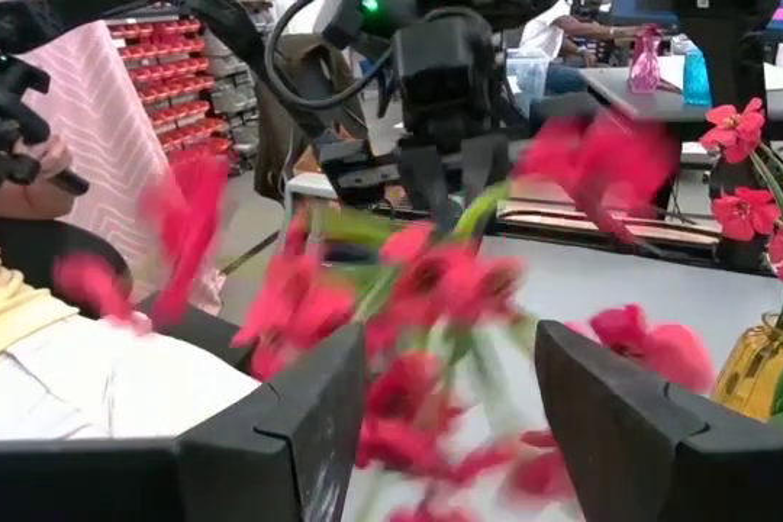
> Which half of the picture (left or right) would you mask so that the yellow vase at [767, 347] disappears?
right
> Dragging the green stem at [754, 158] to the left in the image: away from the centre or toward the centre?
toward the centre
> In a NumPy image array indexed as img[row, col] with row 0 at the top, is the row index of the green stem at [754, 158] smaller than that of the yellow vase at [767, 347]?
yes
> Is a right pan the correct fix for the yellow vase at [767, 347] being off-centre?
yes
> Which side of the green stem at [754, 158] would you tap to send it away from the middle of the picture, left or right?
left
